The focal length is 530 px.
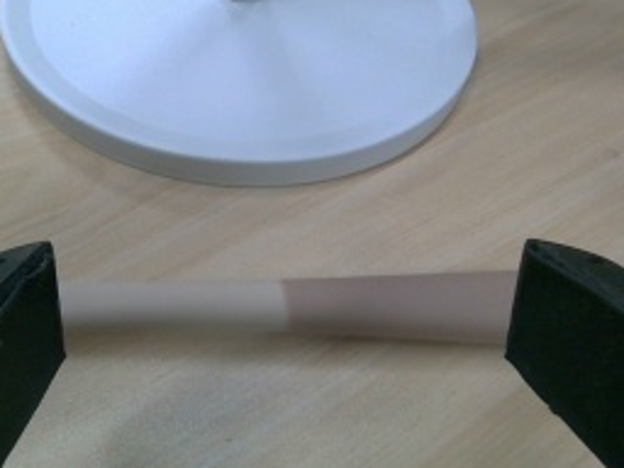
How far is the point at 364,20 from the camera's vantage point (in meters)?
0.238

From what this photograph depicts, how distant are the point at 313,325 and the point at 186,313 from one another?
3.5 centimetres

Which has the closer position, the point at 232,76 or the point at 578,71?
the point at 232,76

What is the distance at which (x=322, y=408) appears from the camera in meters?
0.149

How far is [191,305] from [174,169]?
5.9cm

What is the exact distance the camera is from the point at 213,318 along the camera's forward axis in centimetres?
14.3

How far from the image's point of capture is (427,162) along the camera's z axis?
210 mm

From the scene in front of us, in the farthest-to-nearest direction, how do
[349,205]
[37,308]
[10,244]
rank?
[349,205], [10,244], [37,308]

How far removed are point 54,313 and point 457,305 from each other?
11.1 centimetres

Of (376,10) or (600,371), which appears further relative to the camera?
(376,10)

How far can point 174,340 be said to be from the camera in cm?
15.1

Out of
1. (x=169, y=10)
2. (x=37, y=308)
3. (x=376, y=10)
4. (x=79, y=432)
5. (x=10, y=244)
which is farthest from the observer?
(x=376, y=10)

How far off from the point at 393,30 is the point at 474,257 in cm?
11.0

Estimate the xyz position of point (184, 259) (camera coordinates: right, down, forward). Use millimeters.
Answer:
(-41, 8, 166)

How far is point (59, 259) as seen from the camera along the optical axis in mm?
158

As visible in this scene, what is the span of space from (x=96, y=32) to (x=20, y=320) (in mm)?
166

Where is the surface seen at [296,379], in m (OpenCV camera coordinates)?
(-0.005, 0.041, 0.152)

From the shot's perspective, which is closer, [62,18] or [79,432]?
[79,432]

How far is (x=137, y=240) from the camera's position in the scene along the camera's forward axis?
0.167m

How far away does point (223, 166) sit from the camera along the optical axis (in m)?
0.178

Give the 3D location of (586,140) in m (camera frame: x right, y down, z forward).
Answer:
(0.110, -0.038, 0.233)

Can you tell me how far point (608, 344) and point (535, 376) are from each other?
18 mm

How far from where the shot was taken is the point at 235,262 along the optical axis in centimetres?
16.9
